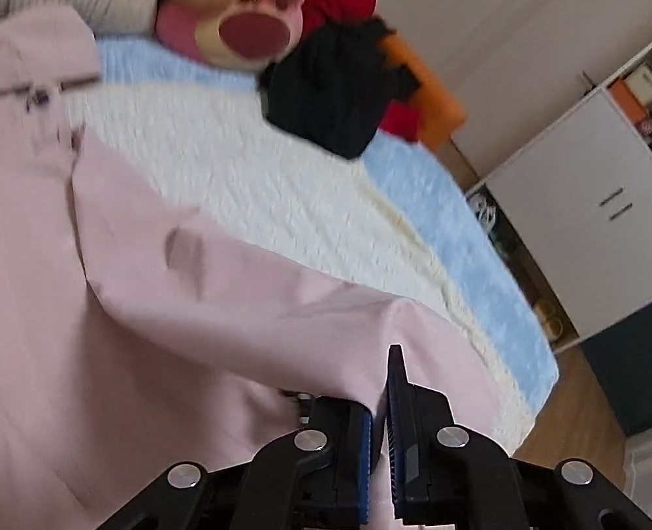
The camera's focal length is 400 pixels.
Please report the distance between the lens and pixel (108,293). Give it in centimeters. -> 36.0cm.
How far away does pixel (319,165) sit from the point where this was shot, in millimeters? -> 717mm.
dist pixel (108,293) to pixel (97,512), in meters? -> 0.210m.
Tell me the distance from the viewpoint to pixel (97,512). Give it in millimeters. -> 261mm.
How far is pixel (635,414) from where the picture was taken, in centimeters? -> 196.7cm.
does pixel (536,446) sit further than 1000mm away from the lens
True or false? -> True.
